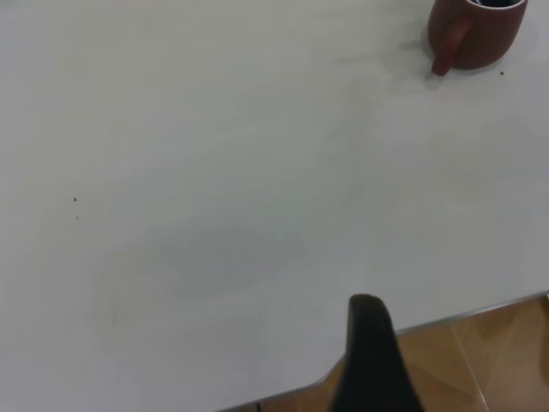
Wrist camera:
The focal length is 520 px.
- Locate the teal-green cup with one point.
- No teal-green cup in view, so I can't say.
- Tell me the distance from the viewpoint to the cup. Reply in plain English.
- The estimated depth of the cup from the camera is 0.543 m.
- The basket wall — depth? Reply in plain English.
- I don't see the basket wall anywhere in the frame.
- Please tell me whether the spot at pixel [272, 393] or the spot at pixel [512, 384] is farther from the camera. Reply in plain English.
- Comparing how far the spot at pixel [272, 393] and the spot at pixel [512, 384] are from the camera, the farther is the spot at pixel [512, 384].
